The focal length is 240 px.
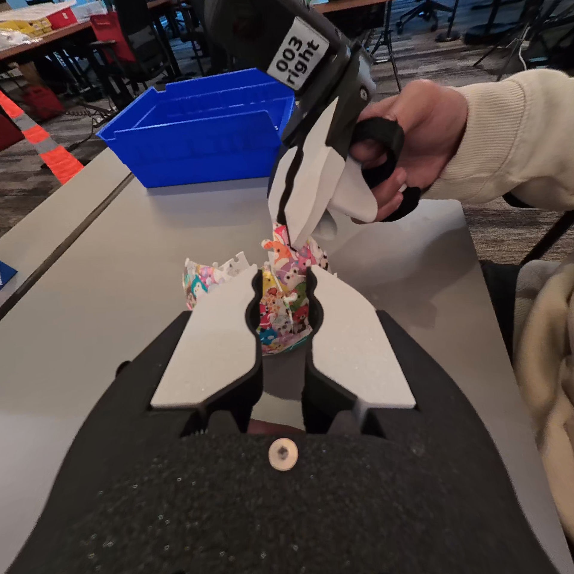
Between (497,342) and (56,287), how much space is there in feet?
1.721

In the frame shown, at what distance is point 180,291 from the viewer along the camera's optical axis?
30.0 centimetres

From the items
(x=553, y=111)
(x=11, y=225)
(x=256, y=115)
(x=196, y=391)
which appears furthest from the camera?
(x=11, y=225)

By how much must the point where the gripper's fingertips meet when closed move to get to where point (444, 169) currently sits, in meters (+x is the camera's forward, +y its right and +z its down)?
(0.065, 0.137, -0.092)

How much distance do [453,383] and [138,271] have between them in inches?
14.49

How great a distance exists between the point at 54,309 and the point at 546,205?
58.6 cm

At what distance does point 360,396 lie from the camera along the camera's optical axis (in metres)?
0.063

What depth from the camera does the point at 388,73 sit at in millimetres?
2416

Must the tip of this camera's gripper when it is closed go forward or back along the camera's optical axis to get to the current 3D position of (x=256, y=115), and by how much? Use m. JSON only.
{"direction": "forward", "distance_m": 0.191}

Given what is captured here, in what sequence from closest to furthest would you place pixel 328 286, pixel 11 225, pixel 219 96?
pixel 328 286, pixel 219 96, pixel 11 225

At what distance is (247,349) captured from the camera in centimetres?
7.7

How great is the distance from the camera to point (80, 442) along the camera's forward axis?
0.178ft

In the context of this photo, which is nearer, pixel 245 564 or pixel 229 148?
pixel 245 564

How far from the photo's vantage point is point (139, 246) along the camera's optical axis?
0.363 meters

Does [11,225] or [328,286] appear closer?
[328,286]

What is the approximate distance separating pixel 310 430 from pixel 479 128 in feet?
0.892

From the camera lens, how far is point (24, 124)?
129.1 cm

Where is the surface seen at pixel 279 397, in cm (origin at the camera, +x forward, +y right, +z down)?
(21.1, -0.7, 9.7)

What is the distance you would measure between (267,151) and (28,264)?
1.367 feet

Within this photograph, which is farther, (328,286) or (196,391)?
(328,286)

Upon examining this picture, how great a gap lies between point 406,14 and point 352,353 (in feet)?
16.057

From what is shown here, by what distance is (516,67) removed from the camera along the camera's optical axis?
2.018 metres

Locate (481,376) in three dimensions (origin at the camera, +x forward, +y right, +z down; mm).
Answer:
(196, 158, 73)

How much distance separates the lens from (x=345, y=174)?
0.148 meters

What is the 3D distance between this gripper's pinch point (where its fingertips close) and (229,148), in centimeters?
33.0

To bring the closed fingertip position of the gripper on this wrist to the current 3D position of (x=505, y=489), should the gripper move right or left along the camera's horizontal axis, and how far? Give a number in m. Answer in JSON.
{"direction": "right", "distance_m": 0.044}

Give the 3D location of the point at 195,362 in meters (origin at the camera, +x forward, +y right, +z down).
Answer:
(0.073, -0.028, 0.023)
